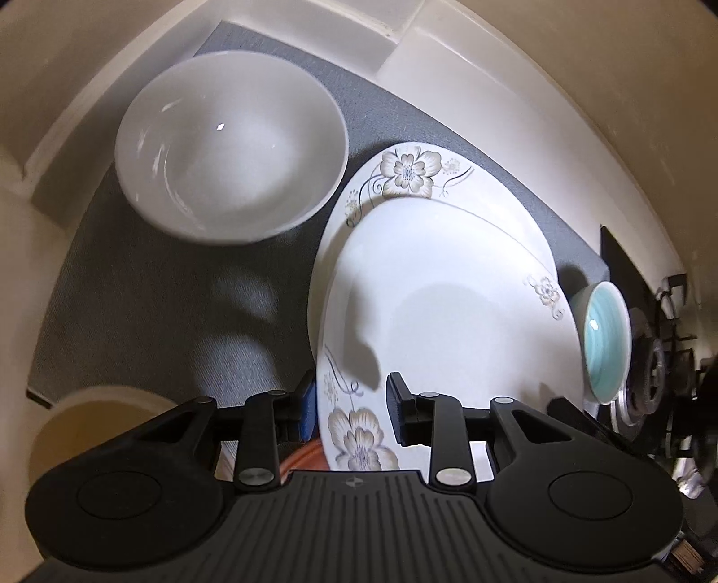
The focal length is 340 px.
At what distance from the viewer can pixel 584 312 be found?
234 mm

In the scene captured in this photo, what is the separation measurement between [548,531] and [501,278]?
201 mm

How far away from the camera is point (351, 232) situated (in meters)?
0.17

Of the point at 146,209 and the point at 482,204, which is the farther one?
the point at 482,204

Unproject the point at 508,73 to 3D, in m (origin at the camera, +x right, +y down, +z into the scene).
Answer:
(0.176, -0.263, 0.291)

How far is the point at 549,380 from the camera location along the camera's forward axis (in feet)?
0.70

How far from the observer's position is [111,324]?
0.490 ft

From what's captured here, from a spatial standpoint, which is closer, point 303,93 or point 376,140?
point 303,93

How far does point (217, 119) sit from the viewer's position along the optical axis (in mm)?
163

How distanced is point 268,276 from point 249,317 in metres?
0.03

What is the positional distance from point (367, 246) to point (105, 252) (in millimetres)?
152

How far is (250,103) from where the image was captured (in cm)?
15.7

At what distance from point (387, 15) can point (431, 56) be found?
0.11 m

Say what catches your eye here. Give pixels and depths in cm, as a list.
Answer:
- white bowl [231,144]: 17.7 cm

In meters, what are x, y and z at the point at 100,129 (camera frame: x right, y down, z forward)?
(-0.149, -0.101, 0.134)

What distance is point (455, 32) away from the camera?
0.870 ft

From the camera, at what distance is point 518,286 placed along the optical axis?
222mm

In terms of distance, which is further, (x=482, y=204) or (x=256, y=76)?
(x=482, y=204)
